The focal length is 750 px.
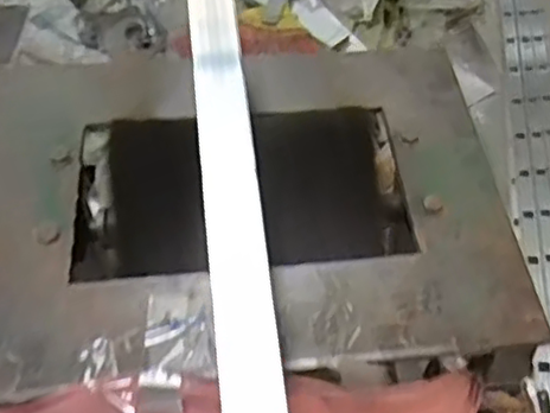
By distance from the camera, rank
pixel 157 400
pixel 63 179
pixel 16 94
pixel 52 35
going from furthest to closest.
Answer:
pixel 52 35
pixel 16 94
pixel 63 179
pixel 157 400

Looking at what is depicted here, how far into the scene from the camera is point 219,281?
649mm

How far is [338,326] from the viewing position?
28.09 inches

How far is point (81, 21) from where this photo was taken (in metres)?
1.736

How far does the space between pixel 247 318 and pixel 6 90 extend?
50.5cm

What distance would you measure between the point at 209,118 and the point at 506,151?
3.937ft

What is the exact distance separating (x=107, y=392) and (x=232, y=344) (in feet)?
0.493

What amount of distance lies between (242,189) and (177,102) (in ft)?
0.842

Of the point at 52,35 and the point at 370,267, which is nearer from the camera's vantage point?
the point at 370,267

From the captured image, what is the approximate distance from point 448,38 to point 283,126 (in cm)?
150.7

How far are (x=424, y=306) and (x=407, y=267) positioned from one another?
0.049m

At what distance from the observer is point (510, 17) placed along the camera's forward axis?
6.969ft

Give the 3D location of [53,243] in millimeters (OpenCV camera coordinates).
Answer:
(-224, 41, 810)

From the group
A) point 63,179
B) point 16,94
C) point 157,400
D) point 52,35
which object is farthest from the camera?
point 52,35

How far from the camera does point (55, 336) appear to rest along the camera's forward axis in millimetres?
729

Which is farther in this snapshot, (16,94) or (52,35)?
(52,35)

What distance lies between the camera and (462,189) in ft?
2.693

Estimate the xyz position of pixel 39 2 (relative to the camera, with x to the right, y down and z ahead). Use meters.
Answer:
(-0.499, -0.434, 1.755)

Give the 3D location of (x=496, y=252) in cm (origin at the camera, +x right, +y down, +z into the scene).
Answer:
(23.3, 4.8, 76.6)

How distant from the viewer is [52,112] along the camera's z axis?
939 mm

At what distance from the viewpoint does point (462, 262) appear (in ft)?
2.491

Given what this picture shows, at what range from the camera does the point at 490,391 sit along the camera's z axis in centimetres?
76.5
